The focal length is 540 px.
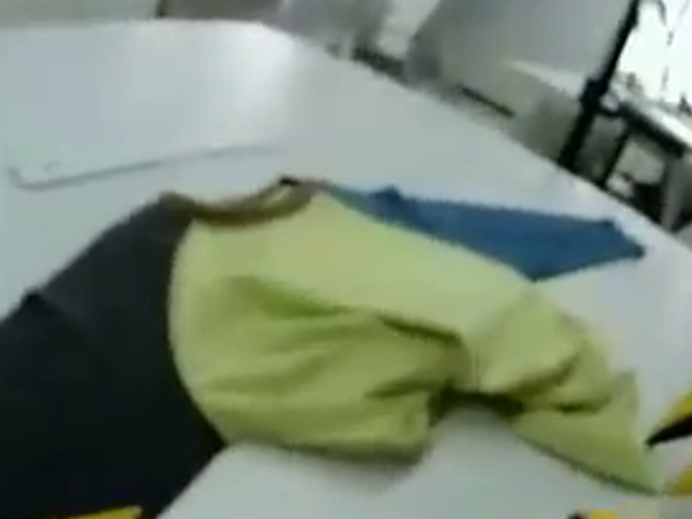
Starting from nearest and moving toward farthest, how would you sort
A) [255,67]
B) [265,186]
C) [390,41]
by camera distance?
[265,186], [255,67], [390,41]

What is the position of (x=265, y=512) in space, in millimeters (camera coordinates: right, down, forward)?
(-34, 106, 209)

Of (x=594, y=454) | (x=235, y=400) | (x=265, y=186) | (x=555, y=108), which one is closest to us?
(x=235, y=400)

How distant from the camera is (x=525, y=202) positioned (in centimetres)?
62.7

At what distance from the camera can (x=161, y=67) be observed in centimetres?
70.8

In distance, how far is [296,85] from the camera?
2.567 feet

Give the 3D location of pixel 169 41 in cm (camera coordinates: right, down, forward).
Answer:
(-30.5, -38.0, 84.9)

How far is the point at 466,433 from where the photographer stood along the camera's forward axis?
0.919 ft

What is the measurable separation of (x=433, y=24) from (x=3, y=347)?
14.954 feet

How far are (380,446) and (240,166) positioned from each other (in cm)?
33.5

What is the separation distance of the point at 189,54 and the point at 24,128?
15.76 inches

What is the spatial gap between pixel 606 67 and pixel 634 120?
0.541 ft

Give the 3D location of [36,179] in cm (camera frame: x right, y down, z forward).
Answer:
(-25.1, -6.9, 38.6)

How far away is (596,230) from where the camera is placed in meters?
0.618

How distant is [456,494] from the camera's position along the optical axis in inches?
9.52

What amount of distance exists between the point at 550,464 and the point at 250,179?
347mm

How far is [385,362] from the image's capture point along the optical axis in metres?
0.258

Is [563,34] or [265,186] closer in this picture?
[265,186]

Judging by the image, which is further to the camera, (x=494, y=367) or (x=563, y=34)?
(x=563, y=34)

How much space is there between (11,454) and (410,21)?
14.189ft

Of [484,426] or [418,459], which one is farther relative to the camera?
[484,426]

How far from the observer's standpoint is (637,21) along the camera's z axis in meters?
0.848

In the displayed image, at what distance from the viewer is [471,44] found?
4.350 metres
